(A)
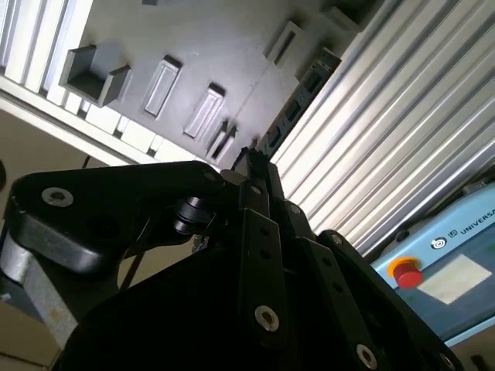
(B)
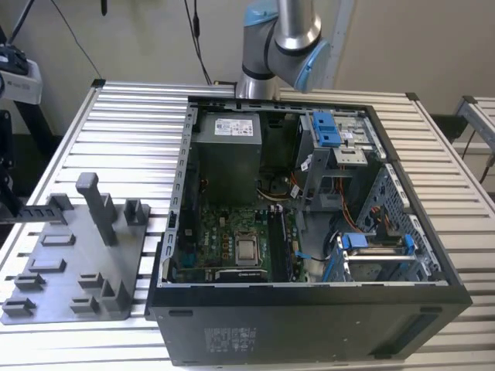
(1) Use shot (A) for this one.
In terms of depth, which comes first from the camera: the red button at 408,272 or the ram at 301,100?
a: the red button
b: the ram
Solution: b: the ram
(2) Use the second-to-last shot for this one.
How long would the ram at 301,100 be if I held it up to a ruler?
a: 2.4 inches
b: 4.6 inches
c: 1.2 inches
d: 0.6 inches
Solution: a: 2.4 inches
